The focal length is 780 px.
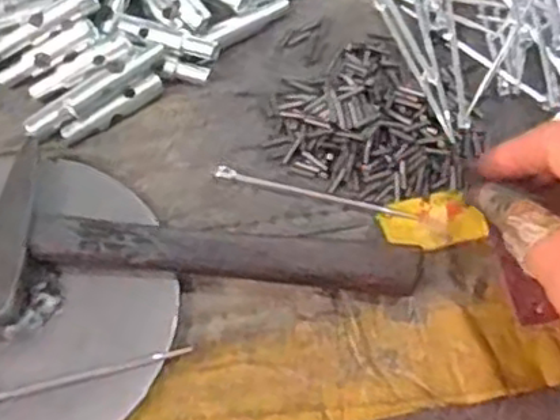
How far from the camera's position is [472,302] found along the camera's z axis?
1.102 feet

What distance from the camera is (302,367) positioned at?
32.2 cm

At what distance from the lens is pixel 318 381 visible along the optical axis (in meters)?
0.32

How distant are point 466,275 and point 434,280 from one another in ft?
0.05

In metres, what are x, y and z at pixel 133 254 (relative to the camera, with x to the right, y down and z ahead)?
(-0.058, 0.018, 0.312)

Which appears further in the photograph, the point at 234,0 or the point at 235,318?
the point at 234,0

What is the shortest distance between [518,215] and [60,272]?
18.6 cm

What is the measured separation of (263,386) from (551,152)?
146 millimetres

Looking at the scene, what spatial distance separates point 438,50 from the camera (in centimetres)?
38.5

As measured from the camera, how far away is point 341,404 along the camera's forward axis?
0.32 m

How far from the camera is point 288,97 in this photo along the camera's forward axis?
37.0 centimetres

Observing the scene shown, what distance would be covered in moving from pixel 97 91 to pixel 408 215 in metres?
0.15

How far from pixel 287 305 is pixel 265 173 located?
0.06m

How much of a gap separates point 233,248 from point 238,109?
0.262 feet

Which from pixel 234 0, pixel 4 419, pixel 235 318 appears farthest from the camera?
pixel 234 0

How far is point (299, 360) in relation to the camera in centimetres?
32.3

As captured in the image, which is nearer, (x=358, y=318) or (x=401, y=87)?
(x=358, y=318)

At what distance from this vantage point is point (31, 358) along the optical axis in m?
0.30

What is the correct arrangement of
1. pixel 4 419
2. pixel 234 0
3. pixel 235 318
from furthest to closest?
pixel 234 0 > pixel 235 318 > pixel 4 419

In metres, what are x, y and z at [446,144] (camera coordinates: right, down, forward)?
(0.076, -0.030, 0.359)

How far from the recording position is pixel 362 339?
326mm

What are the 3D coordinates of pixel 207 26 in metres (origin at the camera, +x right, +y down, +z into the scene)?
(-0.035, -0.088, 0.372)
